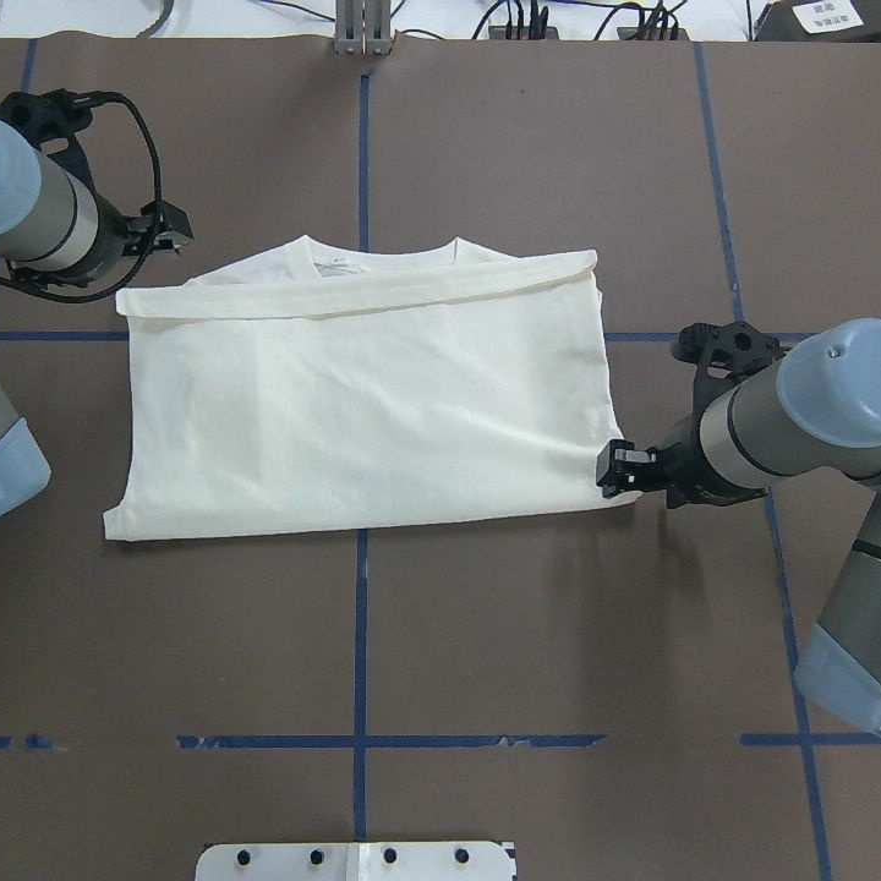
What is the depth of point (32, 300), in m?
0.907
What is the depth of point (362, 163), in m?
0.977
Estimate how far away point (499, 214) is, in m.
0.953
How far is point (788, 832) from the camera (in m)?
0.734
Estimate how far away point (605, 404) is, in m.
0.859
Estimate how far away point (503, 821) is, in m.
0.737
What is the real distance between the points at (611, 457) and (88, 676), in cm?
50.1
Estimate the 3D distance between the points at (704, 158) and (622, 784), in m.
0.686
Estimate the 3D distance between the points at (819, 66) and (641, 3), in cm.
26.4
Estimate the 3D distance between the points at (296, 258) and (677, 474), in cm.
46.7
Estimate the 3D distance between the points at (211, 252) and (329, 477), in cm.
29.7
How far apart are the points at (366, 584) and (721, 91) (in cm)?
72.4
